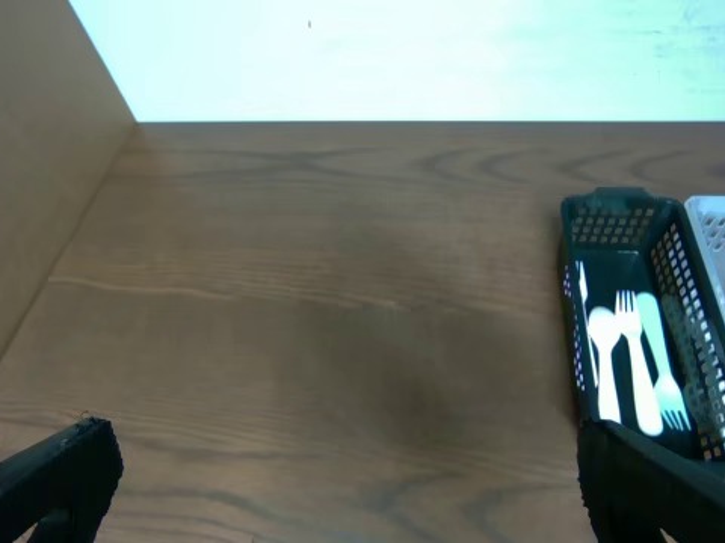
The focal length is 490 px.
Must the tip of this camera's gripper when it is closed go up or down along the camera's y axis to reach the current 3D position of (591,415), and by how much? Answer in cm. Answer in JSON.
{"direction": "down", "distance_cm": 10.0}

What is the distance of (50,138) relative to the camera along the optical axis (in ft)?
2.17

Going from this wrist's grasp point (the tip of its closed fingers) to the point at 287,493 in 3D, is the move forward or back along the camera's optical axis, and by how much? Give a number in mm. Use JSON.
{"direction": "forward", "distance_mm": 396}

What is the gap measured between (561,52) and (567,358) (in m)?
0.41

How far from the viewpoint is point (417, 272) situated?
62.7 centimetres

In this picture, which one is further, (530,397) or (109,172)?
(109,172)

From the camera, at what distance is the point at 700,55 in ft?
2.13

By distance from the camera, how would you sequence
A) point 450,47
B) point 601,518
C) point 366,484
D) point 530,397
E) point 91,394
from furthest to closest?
1. point 450,47
2. point 91,394
3. point 530,397
4. point 366,484
5. point 601,518

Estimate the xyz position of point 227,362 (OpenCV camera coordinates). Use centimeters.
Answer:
(-16.2, 10.9, 58.0)

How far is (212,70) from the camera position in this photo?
0.75 meters

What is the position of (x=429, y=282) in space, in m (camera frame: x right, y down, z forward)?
(0.083, 0.014, 0.617)

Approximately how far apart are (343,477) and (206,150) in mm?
566

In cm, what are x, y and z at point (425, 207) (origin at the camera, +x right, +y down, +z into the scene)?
(8.7, -9.0, 68.9)

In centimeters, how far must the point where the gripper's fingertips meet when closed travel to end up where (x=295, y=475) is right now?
44.7

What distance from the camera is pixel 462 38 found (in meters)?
0.66

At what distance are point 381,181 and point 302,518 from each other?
0.46 metres

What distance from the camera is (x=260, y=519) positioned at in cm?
47.9

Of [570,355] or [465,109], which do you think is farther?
[465,109]

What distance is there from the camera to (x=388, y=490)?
485 millimetres

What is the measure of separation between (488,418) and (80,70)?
0.74m

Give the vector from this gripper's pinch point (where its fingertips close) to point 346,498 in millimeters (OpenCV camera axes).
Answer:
(-11, 192, 389)

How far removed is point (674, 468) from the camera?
2.83 inches

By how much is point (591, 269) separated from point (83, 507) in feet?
2.01

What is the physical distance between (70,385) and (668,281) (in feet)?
2.32

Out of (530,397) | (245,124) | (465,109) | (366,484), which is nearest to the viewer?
(366,484)

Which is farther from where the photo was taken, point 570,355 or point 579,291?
point 570,355

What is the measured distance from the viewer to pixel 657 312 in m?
0.56
